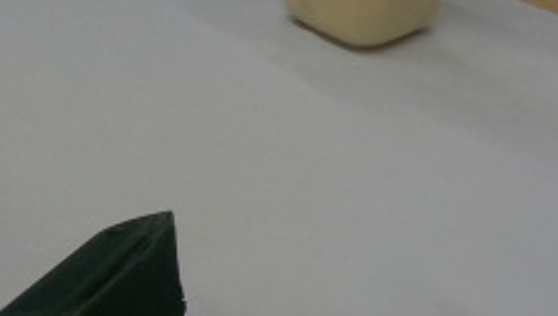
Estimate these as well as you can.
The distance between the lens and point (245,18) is 0.375 metres.
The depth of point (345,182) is 0.234 metres.
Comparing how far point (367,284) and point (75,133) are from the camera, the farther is point (75,133).
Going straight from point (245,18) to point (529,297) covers 0.265 metres.
